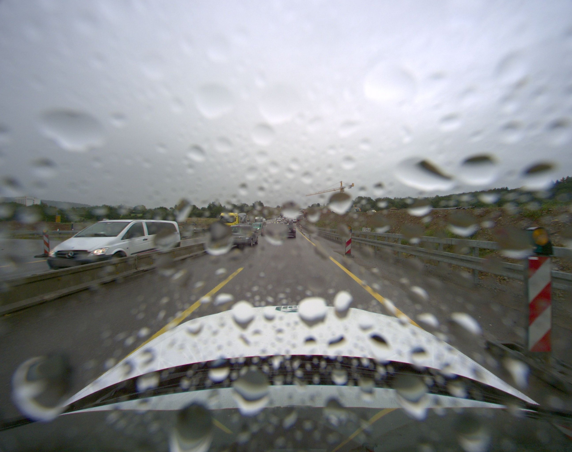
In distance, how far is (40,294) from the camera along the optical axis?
4267 millimetres

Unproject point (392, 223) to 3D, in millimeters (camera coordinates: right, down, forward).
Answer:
(12354, -200, 25801)

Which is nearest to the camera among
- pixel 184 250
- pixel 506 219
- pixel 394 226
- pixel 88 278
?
pixel 88 278

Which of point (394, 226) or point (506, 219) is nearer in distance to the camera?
point (506, 219)

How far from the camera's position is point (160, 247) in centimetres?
979

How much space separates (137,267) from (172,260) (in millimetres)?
1801

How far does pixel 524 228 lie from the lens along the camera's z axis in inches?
394

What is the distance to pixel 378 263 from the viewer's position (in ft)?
28.1

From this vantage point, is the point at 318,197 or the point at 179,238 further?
the point at 318,197

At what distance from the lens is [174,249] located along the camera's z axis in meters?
11.0

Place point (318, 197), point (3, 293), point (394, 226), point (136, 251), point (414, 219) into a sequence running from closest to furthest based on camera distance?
point (3, 293) < point (136, 251) < point (414, 219) < point (394, 226) < point (318, 197)

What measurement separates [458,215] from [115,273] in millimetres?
21173

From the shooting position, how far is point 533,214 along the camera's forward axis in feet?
37.5

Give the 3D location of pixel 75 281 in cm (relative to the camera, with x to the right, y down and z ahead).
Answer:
(-501, 131, 499)

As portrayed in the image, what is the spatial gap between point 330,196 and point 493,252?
8.34 m

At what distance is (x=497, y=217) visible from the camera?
1333cm

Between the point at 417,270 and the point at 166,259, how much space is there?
9458mm

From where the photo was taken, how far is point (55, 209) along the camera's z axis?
12.0 metres

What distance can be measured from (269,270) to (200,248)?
639cm

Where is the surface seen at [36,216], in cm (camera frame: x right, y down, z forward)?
(-1354, -42, 1145)

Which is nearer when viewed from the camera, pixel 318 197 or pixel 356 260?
pixel 356 260

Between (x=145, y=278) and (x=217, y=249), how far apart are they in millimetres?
6260

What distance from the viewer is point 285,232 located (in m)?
25.8
